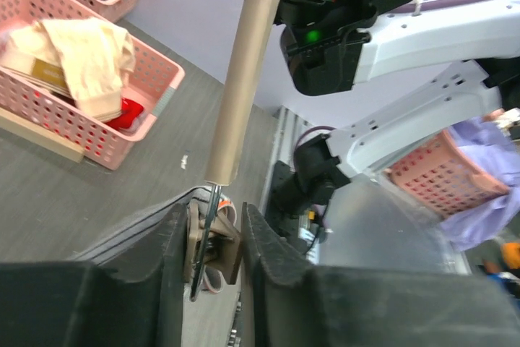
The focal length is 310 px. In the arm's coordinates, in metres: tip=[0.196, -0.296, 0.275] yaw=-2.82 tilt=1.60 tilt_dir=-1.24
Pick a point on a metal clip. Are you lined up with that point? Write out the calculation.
Metal clip: at (222, 254)
Spot straight below the gripper: (209, 212)
Gap right in the picture ≈ 0.004 m
Gap up in the picture ≈ -0.023 m
Picture right, in the arm's axes = (cos(yaw), sin(yaw)) = (cos(-2.82), sin(-2.82)) = (-0.949, -0.316)
Picture up, in the arm's axes = (-sin(yaw), cos(yaw)) = (0.316, -0.949)
Move = gap right × picture right + gap up × picture up = 0.004 × (-0.949, -0.316) + (-0.023) × (0.316, -0.949) = (-0.011, 0.021) m
Goal = tip + move = (0.196, -0.296) + (-0.011, 0.021) = (0.185, -0.275) m
Length of the move = √((-0.011)² + 0.021²) = 0.024 m
Lined up (within 0.02 m)? 0.024 ≥ 0.02, so no
